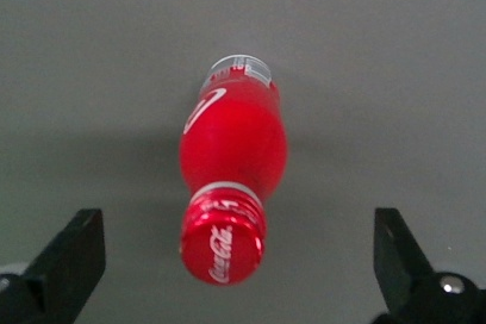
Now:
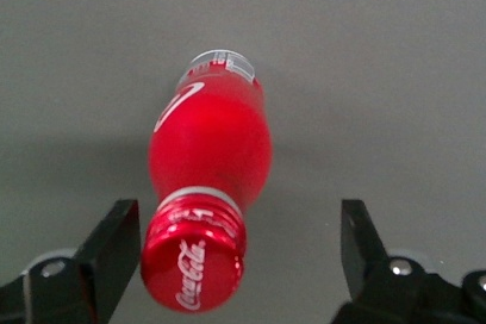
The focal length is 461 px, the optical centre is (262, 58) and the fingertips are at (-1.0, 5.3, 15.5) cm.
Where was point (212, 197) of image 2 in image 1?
[237, 190]
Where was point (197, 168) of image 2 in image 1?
[222, 165]
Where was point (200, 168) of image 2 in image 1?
[225, 165]
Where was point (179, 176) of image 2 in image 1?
[207, 173]
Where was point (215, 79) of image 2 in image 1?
[235, 84]
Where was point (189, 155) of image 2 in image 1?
[216, 154]
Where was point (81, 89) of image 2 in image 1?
[114, 93]
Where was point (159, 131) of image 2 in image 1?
[188, 133]
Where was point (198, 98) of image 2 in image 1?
[221, 103]
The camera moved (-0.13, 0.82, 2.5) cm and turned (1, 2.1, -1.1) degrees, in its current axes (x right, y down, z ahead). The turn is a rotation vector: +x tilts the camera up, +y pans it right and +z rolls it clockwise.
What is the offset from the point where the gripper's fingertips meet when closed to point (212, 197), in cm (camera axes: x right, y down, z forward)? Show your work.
In image 1: (237, 190)
Lens distortion: small
Corrected for the turn = (237, 190) rotated by (-1, -2.1, 1.1) degrees = (217, 198)
Shift in x = 217 − 212 = 5 px, too small to triangulate
Estimated depth ≈ 12.7 cm
Right of the camera = (x − centre x) × depth ÷ focal length = (212 − 262) × 12.7 ÷ 461 = -1.4 cm
Down from the camera = (y − centre y) × depth ÷ focal length = (197 − 58) × 12.7 ÷ 461 = 3.8 cm
Offset = (right, down, depth) − fingertips = (-1.4, 3.8, 12.7) − (-1.0, 5.3, 15.5) = (-0.4, -1.5, -2.8) cm
Between the fingers? no
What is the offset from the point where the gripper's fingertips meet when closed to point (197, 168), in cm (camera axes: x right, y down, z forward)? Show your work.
In image 1: (222, 165)
Lens distortion: small
Corrected for the turn = (222, 165) rotated by (-1, -2.1, 1.1) degrees = (203, 173)
Shift in x = 203 − 197 = 6 px, too small to triangulate
Estimated depth ≈ 15.0 cm
Right of the camera = (x − centre x) × depth ÷ focal length = (197 − 262) × 15.0 ÷ 461 = -2.1 cm
Down from the camera = (y − centre y) × depth ÷ focal length = (168 − 58) × 15.0 ÷ 461 = 3.6 cm
Offset = (right, down, depth) − fingertips = (-2.1, 3.6, 15.0) − (-1.0, 5.3, 15.5) = (-1.1, -1.7, -0.5) cm
Between the fingers? no
